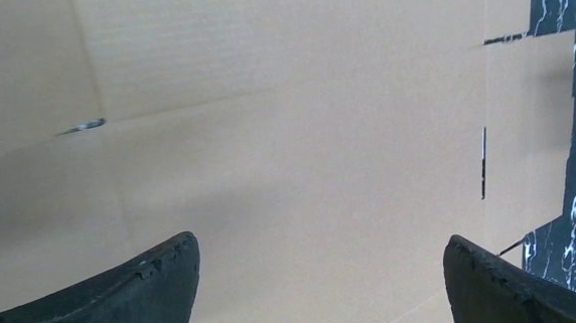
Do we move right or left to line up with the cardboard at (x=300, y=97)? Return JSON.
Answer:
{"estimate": "left"}
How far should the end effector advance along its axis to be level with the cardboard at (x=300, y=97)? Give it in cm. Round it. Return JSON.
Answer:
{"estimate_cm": 10}
